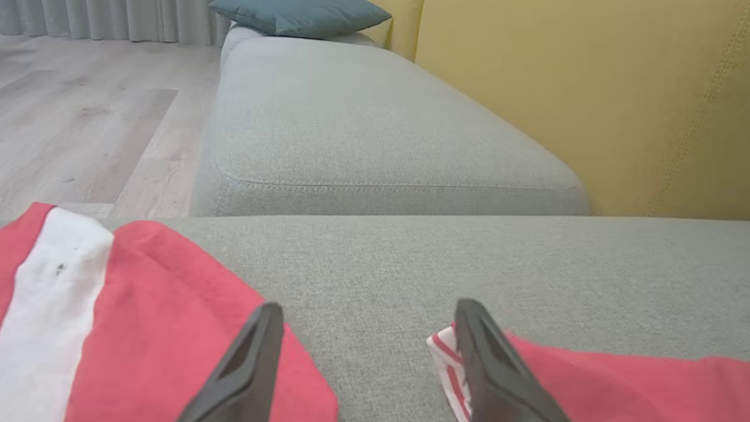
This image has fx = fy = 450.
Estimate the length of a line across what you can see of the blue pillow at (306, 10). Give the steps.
Physical size ≈ 65.7 cm
Edge pixels: (209, 5), (389, 15)
Size in the image = √((389 - 209)² + (15 - 5)²) = 180 px
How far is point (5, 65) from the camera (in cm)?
220.5
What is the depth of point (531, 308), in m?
0.281
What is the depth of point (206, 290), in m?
0.227
